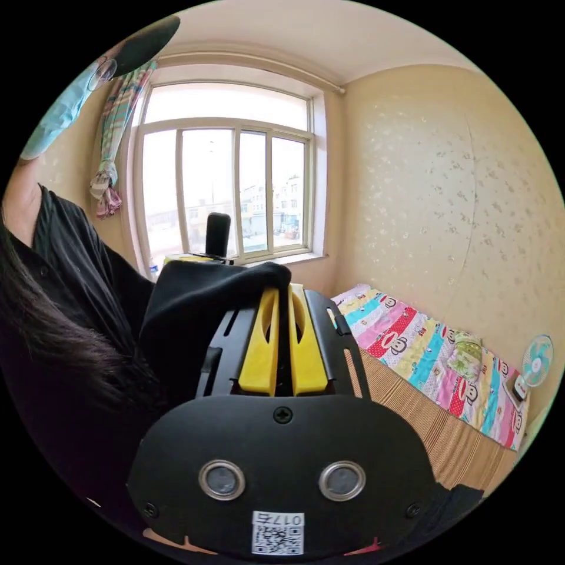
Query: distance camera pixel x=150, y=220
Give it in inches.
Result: 45.0 in
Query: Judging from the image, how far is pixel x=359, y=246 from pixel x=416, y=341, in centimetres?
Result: 115.7 cm
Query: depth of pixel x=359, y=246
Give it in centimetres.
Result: 171.6 cm
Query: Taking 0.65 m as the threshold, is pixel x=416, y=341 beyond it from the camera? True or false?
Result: true
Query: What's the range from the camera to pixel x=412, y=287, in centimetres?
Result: 128.7 cm
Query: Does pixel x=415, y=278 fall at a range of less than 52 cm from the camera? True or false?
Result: false
